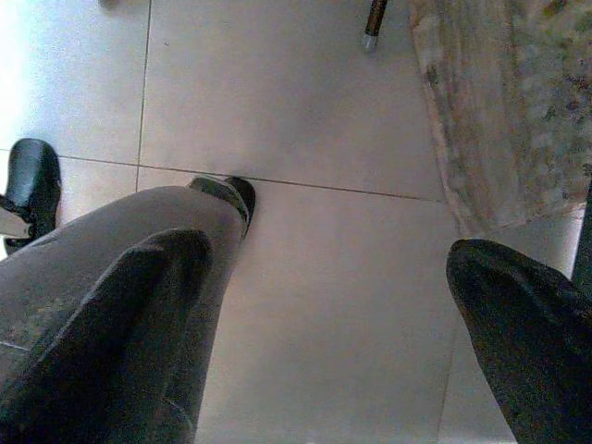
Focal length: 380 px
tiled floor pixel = (305, 119)
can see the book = No.
